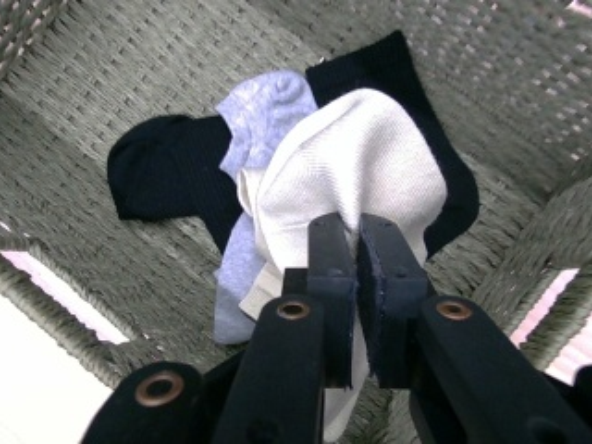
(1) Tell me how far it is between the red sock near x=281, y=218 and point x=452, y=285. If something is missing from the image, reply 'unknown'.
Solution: unknown
(2) Give the pixel coordinates of a pale blue-grey sock. If something is missing from the image, reply 'unknown'.
Solution: x=259, y=111
(3) Depth reading at the black sock near x=165, y=165? If something is missing from the image, reply 'unknown'.
Solution: The distance between the camera and the black sock near x=165, y=165 comes out to 11.2 inches.
